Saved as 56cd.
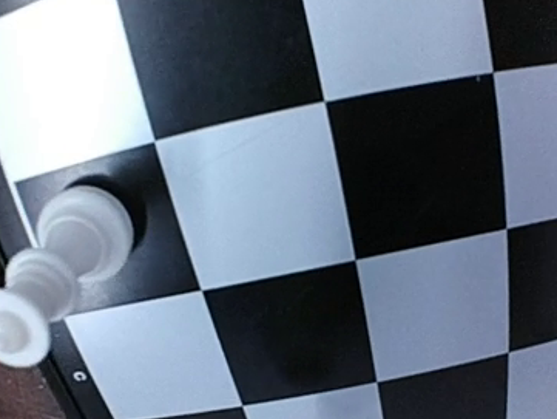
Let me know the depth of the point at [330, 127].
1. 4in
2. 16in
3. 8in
1.
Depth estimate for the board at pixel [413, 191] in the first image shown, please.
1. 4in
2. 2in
1.
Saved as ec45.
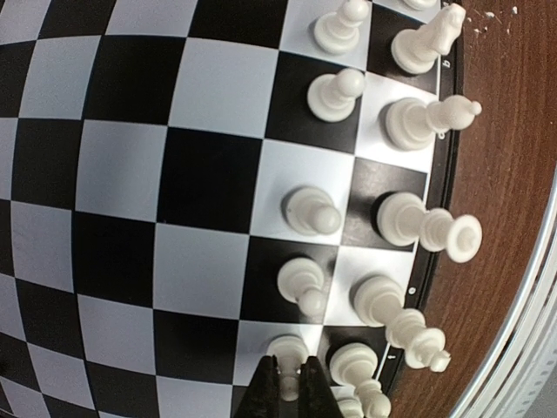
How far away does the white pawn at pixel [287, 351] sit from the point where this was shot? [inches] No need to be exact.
4in
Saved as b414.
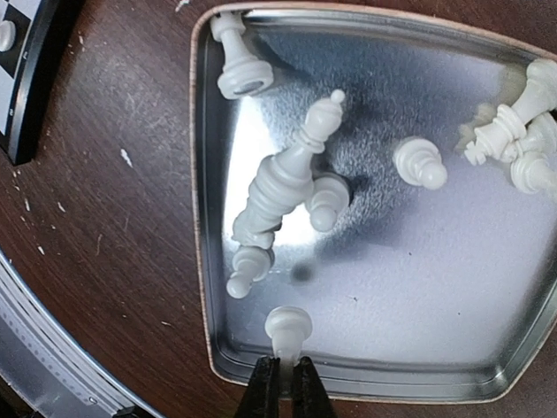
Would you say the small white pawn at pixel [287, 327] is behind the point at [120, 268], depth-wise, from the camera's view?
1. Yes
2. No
2.
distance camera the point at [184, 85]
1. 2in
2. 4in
2.
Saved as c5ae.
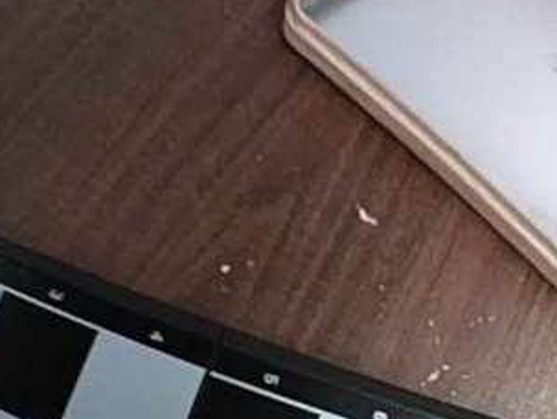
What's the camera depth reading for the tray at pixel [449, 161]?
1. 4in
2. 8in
2.
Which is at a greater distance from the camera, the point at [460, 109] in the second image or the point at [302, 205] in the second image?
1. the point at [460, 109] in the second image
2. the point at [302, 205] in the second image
2.
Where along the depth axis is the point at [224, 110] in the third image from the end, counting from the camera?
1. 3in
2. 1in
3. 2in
1.
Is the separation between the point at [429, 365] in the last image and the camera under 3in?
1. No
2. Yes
1.
